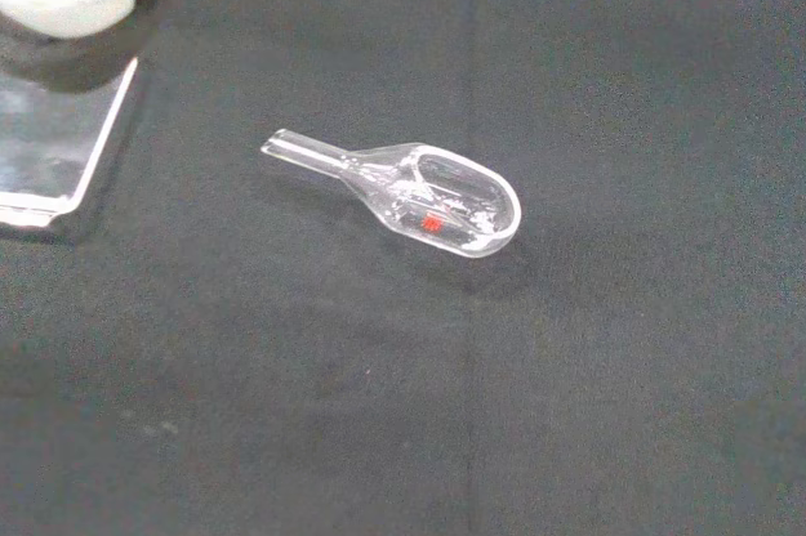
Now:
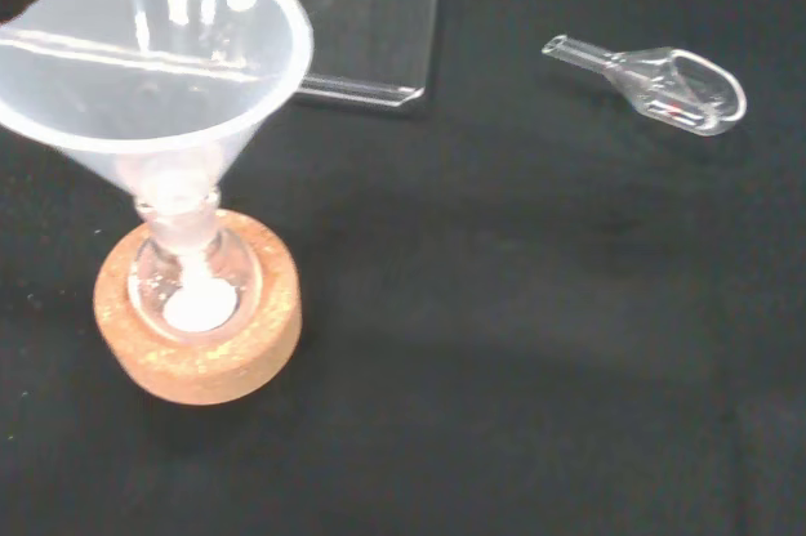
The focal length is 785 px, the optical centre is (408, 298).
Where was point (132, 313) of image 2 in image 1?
out of view
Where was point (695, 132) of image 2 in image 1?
[460, 252]
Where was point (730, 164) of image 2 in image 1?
[505, 294]
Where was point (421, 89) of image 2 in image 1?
[78, 202]
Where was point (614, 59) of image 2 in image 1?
[349, 159]
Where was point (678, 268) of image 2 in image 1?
[415, 450]
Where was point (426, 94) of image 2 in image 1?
[89, 208]
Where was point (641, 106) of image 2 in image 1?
[389, 219]
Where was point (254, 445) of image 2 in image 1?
out of view
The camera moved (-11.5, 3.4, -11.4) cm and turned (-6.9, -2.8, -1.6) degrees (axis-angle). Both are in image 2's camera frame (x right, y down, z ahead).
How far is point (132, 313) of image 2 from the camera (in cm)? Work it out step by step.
Same point in image 1: out of view, so can't triangulate
Depth ≈ 30.7 cm
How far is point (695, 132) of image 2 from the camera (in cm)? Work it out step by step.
Same point in image 1: (460, 252)
Lens distortion: small
With the camera's turn undone = (460, 252) rotated by (6.9, 2.8, 1.6) degrees = (502, 158)
Disparity in x = 502 − 695 = -193 px
Pixels from centre = 502 − 408 = 94 px
Depth = (focal length × move right − pixels from centre × move ahead) ÷ disparity = (785 × (-11.5) − 94 × (-11.4)) ÷ (-193) = (-9027.5 − (-1071.6)) ÷ (-193) = -7955.9 ÷ (-193) = 41.2 cm
